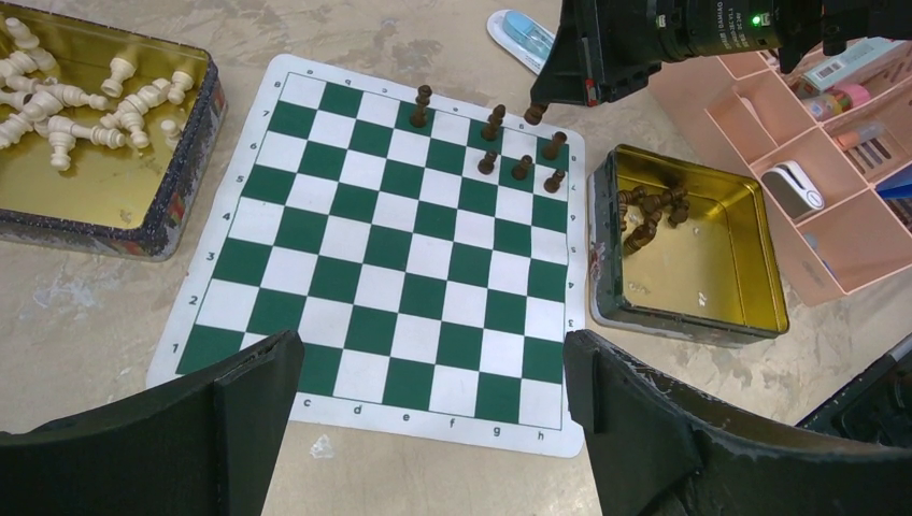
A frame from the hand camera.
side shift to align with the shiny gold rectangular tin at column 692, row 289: 240 mm to the right.
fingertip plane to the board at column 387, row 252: 196 mm.
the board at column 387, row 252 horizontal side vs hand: Left.
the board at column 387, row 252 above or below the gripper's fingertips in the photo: Above.
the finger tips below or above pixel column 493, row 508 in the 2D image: Above.
